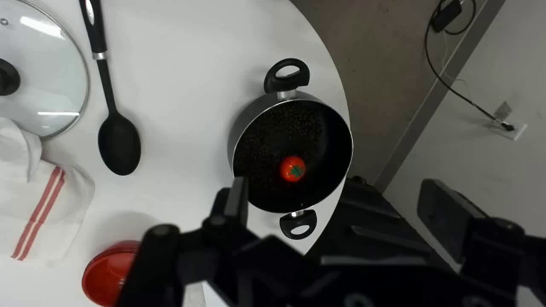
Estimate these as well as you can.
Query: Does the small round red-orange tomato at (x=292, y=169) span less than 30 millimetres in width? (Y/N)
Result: N
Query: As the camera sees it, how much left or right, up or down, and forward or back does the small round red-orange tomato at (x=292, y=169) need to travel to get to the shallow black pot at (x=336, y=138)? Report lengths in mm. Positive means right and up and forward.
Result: [+99, +67, +13]
